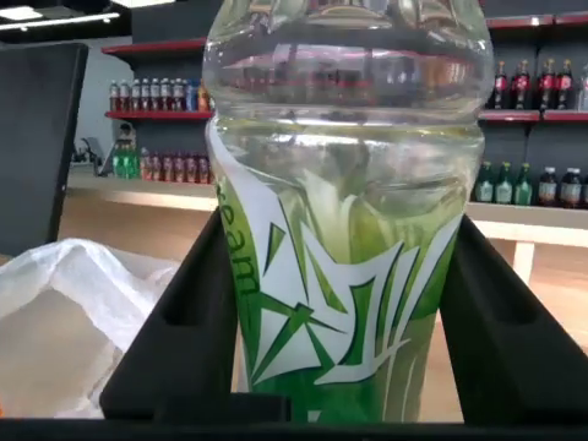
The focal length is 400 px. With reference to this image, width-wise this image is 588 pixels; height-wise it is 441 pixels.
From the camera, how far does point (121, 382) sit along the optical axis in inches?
2.68

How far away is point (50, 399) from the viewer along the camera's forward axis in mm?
390

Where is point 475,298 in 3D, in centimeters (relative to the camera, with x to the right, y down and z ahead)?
(3.8, 1.6, 8.4)

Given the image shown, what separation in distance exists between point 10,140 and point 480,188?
1.771 metres

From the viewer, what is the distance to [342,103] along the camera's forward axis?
75mm

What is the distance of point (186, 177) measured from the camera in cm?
226.3

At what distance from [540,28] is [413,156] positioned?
1.915 meters

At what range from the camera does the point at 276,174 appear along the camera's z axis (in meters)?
0.076

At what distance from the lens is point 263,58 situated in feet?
0.253

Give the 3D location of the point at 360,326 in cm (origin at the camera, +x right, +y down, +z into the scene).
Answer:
(1.4, 2.2, 8.4)

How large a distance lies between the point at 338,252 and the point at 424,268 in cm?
2.1

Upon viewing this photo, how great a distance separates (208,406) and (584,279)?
56.9 centimetres

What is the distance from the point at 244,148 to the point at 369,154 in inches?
0.93

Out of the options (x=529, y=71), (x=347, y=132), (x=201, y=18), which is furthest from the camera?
(x=201, y=18)

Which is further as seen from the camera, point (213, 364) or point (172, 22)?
point (172, 22)

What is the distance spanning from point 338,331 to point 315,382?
0.044ft

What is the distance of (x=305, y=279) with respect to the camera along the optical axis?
0.081 metres

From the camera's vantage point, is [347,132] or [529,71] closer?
[347,132]

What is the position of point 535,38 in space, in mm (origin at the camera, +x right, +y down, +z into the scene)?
(1011, -760, 1641)

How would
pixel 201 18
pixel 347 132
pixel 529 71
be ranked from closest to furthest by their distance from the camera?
pixel 347 132 < pixel 529 71 < pixel 201 18

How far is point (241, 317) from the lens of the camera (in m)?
0.097

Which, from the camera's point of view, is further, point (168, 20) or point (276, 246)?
point (168, 20)

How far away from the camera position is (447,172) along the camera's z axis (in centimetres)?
7.8
